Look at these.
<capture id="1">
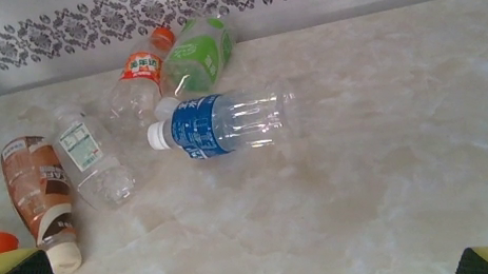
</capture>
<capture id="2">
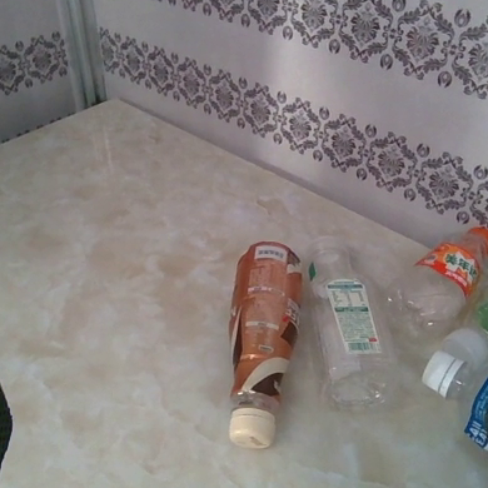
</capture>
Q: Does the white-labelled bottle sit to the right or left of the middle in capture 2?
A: Right.
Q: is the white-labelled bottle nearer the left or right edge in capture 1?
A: Left.
